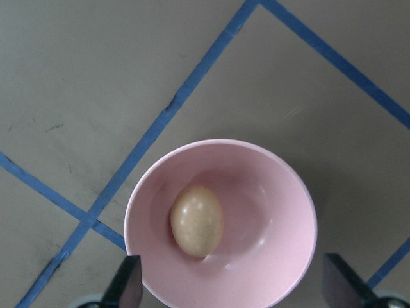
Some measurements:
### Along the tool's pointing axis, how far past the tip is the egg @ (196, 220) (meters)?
0.077 meters

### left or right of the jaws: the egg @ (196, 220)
Left

